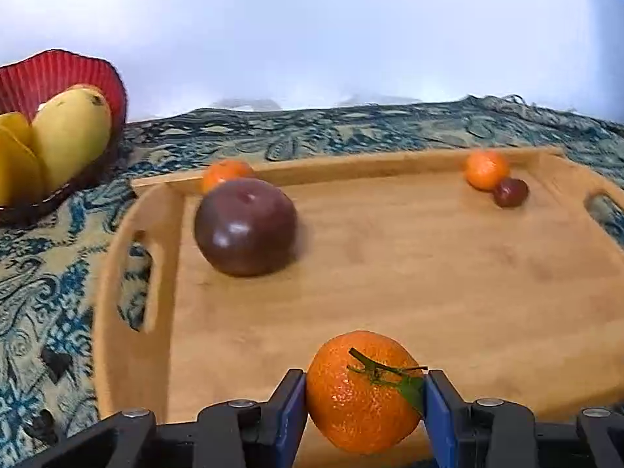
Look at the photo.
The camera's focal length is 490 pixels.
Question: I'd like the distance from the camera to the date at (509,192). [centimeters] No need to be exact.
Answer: 36 centimeters.

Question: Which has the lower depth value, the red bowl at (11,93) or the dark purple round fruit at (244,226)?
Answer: The dark purple round fruit.

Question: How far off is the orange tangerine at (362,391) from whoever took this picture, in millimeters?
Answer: 129 millimeters.

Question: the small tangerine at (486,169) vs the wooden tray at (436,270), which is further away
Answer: The small tangerine.

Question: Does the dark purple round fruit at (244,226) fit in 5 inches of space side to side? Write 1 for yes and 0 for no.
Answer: 1

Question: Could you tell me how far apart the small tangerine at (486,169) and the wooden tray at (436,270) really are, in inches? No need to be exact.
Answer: 4 inches.

